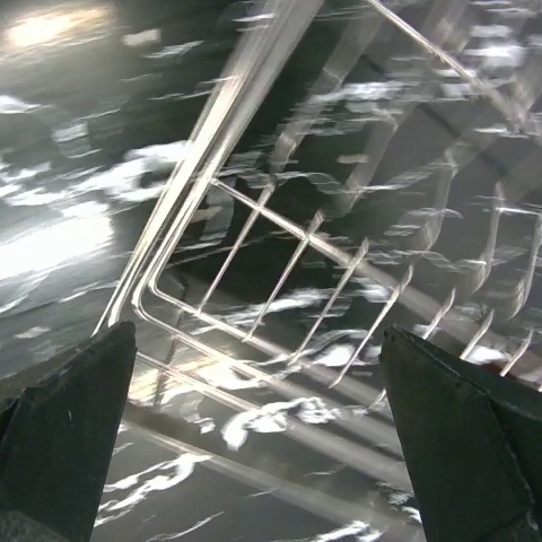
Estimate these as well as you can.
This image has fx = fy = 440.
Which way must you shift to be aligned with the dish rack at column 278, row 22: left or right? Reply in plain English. That's right.
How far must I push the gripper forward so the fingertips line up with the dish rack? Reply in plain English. 158 mm more.
